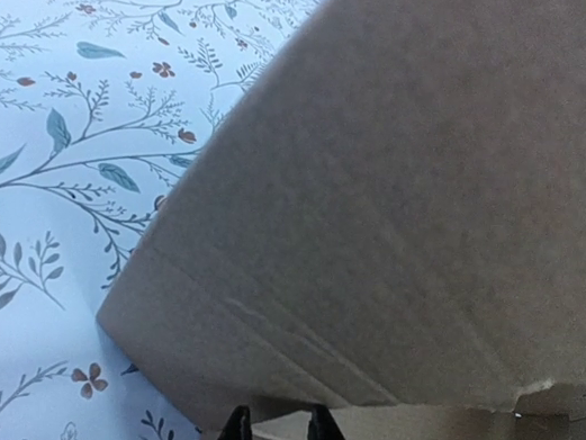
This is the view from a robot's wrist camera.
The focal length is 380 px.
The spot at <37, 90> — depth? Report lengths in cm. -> about 16.1 cm
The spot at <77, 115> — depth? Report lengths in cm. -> about 16.9 cm
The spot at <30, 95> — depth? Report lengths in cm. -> about 15.7 cm
